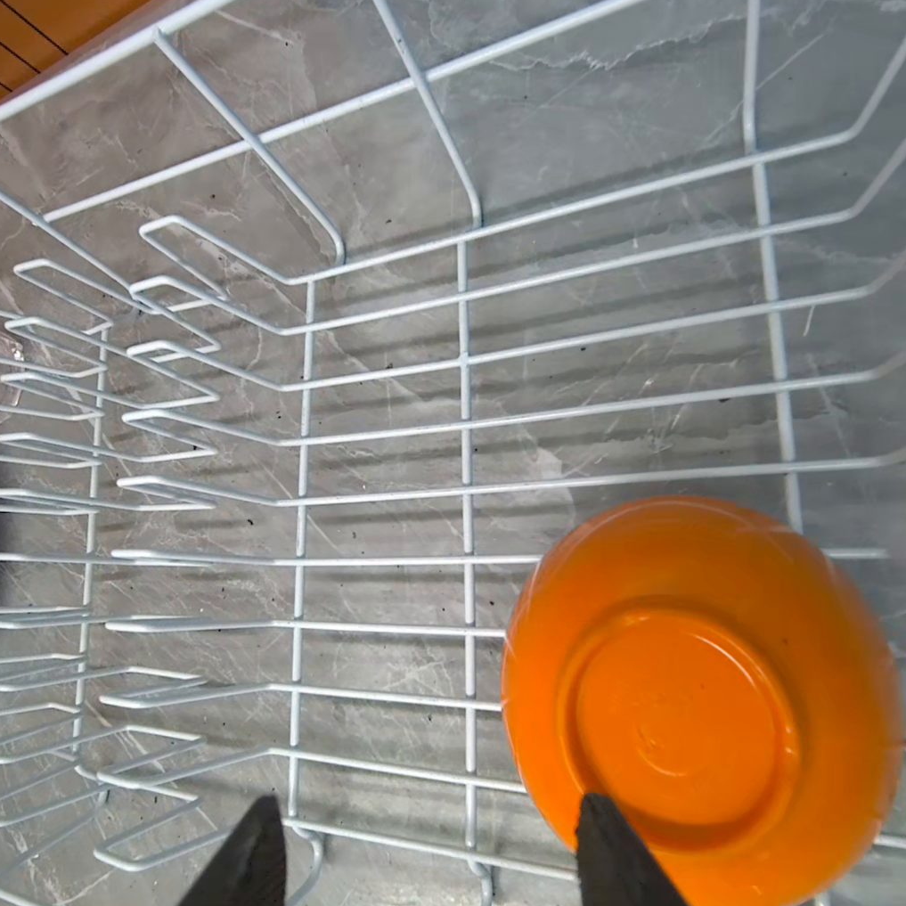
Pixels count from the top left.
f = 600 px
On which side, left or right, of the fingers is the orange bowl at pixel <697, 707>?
right

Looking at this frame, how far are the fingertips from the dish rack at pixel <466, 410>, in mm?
about 193 millimetres

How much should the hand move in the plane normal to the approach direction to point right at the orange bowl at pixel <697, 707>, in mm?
right by 66 millimetres, then down by 23 millimetres

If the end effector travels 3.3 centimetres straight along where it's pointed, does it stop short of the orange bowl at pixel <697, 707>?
yep

